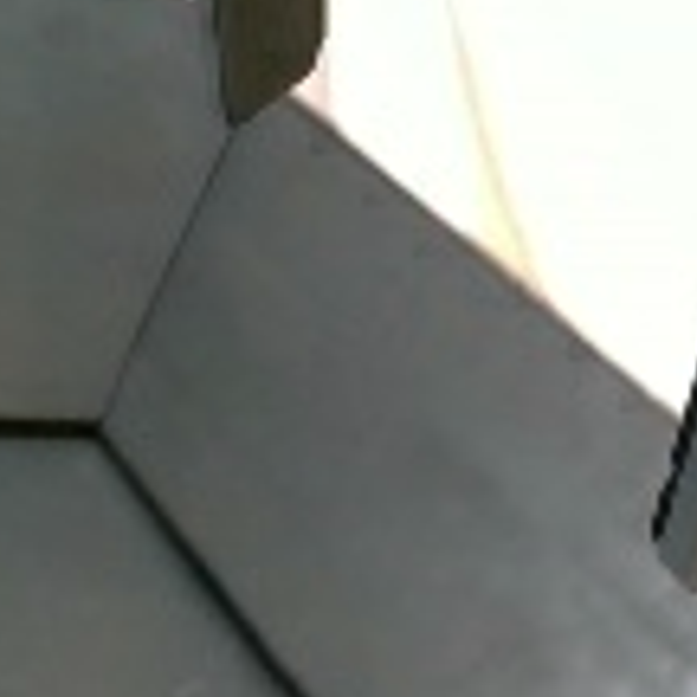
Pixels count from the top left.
Looking at this photo, what's the depth of pixel x=138, y=687? No need to be exact. Pixel x=138, y=687 sits about 41 cm away.
Pixel x=513, y=435 — depth? No need to be exact. Approximately 49 cm.
If I'm looking through this camera, how far away is pixel x=242, y=435? No need to be exact. That's 52 cm.
Please give distance of pixel x=138, y=687 from pixel x=242, y=435. No need to be exact. About 14 cm.
In terms of distance to the camera, which is greater: pixel x=500, y=506 or pixel x=693, y=467? Pixel x=500, y=506 is further.
